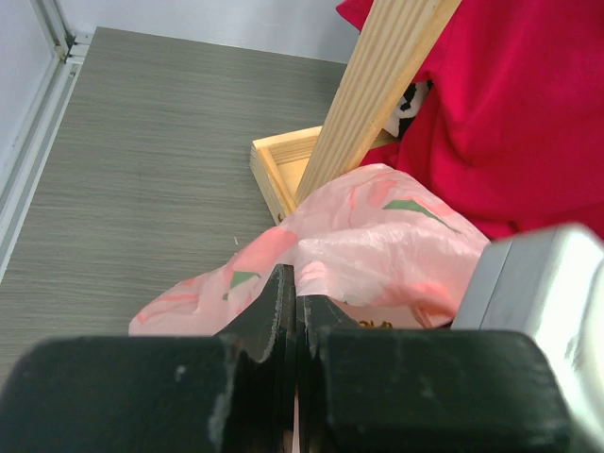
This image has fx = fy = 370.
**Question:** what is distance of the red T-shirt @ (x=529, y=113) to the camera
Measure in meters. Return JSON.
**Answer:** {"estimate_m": 0.372}

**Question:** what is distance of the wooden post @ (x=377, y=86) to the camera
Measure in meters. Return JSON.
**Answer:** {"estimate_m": 0.243}

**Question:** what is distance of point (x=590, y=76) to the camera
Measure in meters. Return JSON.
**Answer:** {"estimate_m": 0.329}

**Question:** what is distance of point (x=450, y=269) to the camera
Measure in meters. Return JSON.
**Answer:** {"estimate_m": 0.185}

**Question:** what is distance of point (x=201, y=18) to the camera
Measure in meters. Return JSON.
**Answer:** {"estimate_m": 0.578}

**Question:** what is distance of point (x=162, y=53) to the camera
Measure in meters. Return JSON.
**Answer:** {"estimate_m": 0.581}

